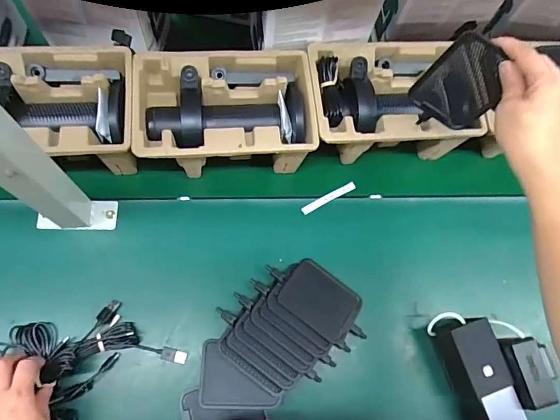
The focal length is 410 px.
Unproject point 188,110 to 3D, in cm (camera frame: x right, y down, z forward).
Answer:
(-11.3, -12.2, 50.6)

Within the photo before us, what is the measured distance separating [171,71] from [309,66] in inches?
6.94

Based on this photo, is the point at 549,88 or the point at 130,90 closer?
the point at 549,88

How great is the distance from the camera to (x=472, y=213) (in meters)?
0.605

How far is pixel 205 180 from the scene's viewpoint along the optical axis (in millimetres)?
636

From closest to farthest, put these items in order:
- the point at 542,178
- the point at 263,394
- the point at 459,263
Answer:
the point at 542,178 < the point at 263,394 < the point at 459,263

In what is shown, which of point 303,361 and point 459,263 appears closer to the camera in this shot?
point 303,361

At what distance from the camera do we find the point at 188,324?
0.544 m

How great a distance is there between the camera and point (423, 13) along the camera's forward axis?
1.886 ft

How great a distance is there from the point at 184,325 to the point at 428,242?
0.377 m

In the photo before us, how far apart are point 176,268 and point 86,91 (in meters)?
0.257

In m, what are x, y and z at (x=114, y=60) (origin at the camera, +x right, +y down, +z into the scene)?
(-0.212, -0.190, 0.524)

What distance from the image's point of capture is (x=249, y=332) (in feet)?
1.658

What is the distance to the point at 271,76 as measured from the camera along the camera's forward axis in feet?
1.798

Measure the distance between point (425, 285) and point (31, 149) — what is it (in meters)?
0.540

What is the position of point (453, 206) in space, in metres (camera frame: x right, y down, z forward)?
(0.256, -0.005, 0.617)

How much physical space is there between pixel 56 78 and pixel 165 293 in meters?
0.306

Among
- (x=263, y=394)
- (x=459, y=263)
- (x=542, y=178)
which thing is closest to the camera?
(x=542, y=178)

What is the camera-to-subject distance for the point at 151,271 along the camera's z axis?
0.554m

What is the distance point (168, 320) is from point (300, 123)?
1.002 feet

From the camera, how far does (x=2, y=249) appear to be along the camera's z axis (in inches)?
20.68

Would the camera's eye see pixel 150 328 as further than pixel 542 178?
Yes

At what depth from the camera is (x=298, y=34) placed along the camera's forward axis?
0.537m
